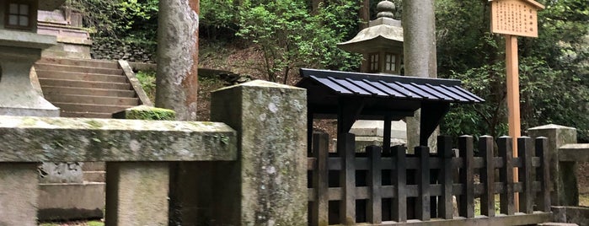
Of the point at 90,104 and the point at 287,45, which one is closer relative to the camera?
the point at 90,104

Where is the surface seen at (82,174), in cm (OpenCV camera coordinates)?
(-295, 86, 693)

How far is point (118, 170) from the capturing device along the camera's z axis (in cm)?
266

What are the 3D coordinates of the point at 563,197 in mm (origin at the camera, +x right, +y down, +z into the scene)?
(2918, 919, 5398)

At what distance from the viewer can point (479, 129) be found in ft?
44.8

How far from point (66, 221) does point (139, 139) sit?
4.31 meters

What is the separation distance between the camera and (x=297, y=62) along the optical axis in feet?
53.5

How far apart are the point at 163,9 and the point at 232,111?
5302 mm

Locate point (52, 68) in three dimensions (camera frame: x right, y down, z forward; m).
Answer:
(-6.30, -1.15, 12.96)

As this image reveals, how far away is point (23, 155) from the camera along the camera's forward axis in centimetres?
236

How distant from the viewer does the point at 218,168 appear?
3111mm

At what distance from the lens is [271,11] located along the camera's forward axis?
15.9m

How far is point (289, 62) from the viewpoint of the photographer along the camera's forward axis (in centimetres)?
1546

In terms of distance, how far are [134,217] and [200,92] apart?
555 inches

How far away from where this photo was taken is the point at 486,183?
4.18 metres

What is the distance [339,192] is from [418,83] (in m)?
1.21

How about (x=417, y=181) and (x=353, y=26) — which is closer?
(x=417, y=181)

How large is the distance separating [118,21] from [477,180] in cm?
1322

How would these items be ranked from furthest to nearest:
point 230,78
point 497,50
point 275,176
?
point 230,78
point 497,50
point 275,176

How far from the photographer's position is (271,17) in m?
14.3

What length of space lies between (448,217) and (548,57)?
10879 mm

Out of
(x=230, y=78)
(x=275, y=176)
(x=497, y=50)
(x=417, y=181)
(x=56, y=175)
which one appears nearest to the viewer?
(x=275, y=176)

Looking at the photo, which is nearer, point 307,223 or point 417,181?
point 307,223
